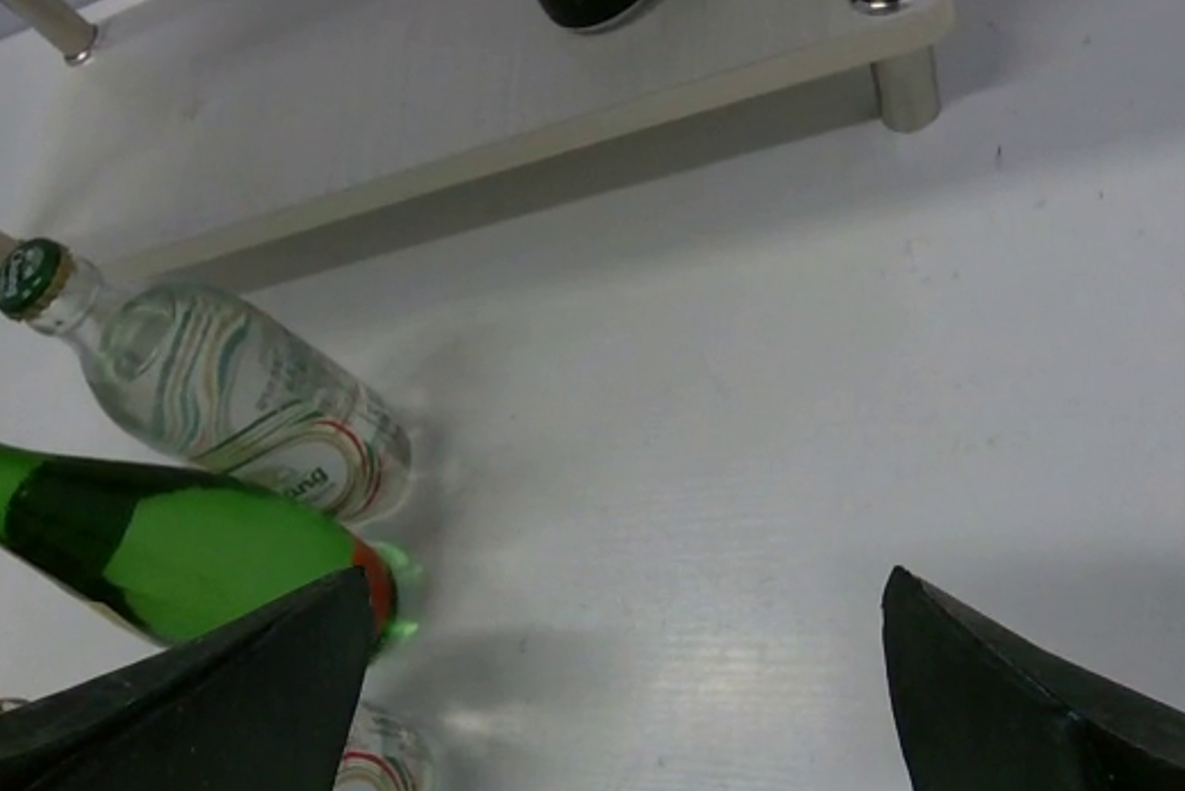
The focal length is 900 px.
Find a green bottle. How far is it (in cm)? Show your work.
Position in the image: (176, 550)
Opposite edges: (127, 621), (161, 467)
Size in pixels = sqrt((161 - 127)**2 + (621 - 467)**2) = 158 px
True size ~ 5.0 cm
Depth = focal length * true size / size in pixels = 900 * 5.0 / 158 = 28.5 cm
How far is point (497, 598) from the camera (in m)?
0.37
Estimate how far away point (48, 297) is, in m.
0.26
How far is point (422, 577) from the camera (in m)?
0.39
